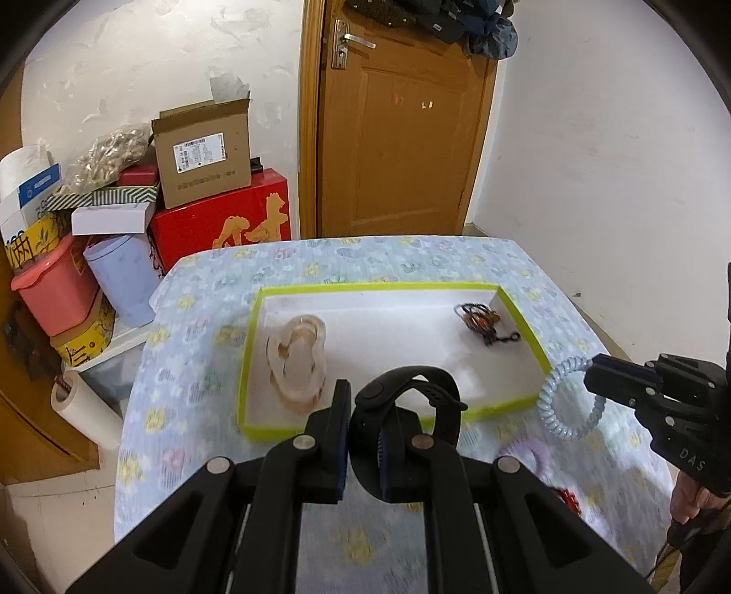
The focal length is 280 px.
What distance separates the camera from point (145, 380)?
0.215 m

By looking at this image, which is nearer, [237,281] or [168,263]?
[237,281]

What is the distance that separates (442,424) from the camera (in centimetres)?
13.0

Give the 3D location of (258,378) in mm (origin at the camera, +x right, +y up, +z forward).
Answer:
(-92, -57, 233)

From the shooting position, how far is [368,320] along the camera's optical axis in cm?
29.8

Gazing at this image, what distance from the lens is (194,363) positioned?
0.241 m

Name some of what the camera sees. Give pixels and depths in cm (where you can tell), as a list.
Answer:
- black band (411,402)
- tray (398,289): 30.1 cm

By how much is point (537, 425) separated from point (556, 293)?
0.254m

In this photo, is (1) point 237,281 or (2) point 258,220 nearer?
(1) point 237,281

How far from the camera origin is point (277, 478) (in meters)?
0.062

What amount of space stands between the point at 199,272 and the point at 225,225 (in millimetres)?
403

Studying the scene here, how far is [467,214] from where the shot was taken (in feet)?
4.683

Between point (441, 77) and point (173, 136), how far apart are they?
0.958m

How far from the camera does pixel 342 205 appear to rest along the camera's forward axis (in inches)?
39.20

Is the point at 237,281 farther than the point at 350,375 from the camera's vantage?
Yes

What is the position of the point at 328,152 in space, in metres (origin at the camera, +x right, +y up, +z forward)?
(-0.111, 0.532, 0.818)

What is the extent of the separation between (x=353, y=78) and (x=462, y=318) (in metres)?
0.838

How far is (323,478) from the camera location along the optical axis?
2.68 inches
